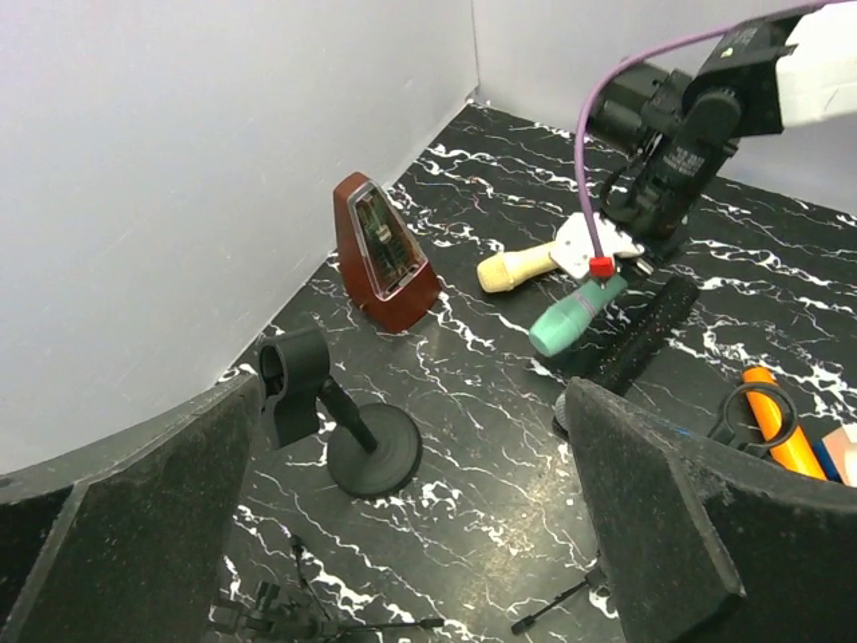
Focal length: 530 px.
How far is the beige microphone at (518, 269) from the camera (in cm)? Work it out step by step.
Actual size: about 4.0 cm
Edge pixels: (515, 252), (521, 283)
Size in pixels = sqrt((521 - 515)^2 + (283 - 252)^2) = 32 px
Depth = focal length * actual size / size in pixels = 530 * 4.0 / 32 = 66.2 cm
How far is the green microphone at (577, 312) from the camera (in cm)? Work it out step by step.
Actual size: about 3.9 cm
Edge pixels: (564, 298), (589, 324)
Size in pixels = sqrt((589 - 564)^2 + (324 - 298)^2) = 36 px
Depth = focal length * actual size / size in pixels = 530 * 3.9 / 36 = 57.4 cm
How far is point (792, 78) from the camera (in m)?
0.340
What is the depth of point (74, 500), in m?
0.070
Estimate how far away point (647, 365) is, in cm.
59.9
